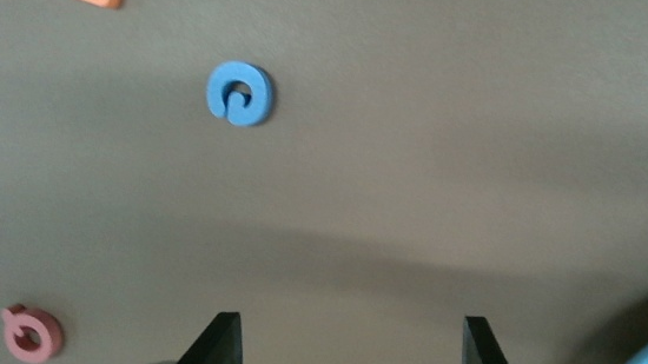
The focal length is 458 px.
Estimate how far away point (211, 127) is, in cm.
24.2
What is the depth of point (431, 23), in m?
0.22
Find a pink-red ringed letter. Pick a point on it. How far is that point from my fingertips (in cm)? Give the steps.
Where the fingertips would meet: pixel (352, 343), depth ≈ 16.4 cm
Pink-red ringed letter: pixel (30, 333), depth ≈ 28.1 cm
Ahead = object depth − fingertip depth = 28.1 − 16.4 = 11.7 cm
Right of the fingertips ≈ -20.8 cm
Down from the fingertips ≈ 3.9 cm
Total distance = √(ahead² + right² + down²) = √(11.7² + (-20.8)² + 3.9²) = 24.2 cm
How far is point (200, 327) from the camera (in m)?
0.27
